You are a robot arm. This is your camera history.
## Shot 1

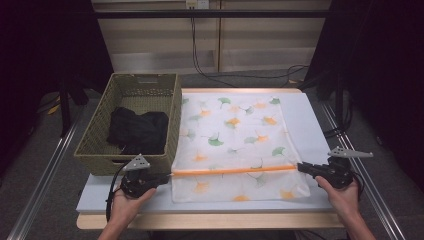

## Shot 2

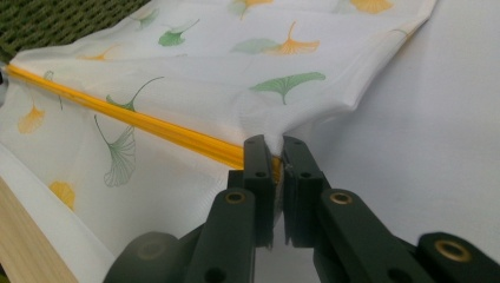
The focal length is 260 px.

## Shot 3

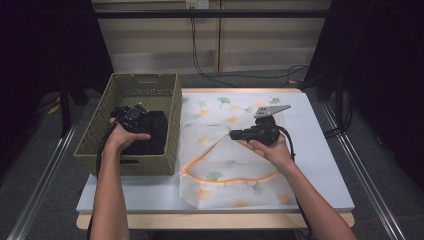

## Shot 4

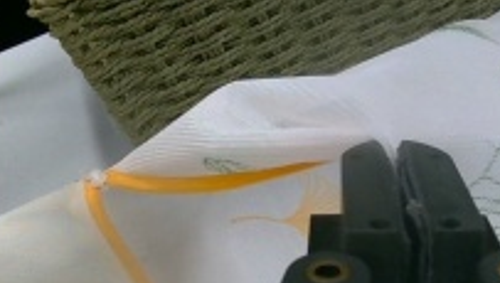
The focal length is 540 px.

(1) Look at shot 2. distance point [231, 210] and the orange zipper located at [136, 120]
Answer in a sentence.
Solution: From point [231, 210] to the orange zipper located at [136, 120] it is 0.153 meters.
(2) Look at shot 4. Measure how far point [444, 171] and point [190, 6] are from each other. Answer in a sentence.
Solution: Taking depth into account, point [444, 171] and point [190, 6] are 0.195 meters apart.
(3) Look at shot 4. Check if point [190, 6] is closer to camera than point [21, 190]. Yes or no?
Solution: Yes
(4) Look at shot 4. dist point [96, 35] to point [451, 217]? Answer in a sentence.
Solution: The estimated distance from point [451, 217] to point [96, 35] is 0.217 meters.
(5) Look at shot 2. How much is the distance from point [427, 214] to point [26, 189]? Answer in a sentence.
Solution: The Euclidean distance from point [427, 214] to point [26, 189] measures 0.322 meters.
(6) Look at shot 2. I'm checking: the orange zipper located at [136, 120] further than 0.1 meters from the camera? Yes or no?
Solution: Yes
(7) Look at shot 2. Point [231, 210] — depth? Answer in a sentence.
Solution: Seen from the camera, point [231, 210] lies at a depth of 0.066 meters.
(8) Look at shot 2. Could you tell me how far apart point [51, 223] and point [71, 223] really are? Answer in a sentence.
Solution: The Euclidean distance from point [51, 223] to point [71, 223] measures 0.021 meters.
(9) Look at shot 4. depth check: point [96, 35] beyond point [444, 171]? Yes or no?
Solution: Yes
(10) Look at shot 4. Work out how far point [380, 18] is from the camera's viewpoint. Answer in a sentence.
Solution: Looking through the camera, point [380, 18] is about 0.298 meters away.
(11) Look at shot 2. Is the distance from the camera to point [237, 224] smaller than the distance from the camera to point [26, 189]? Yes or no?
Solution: Yes
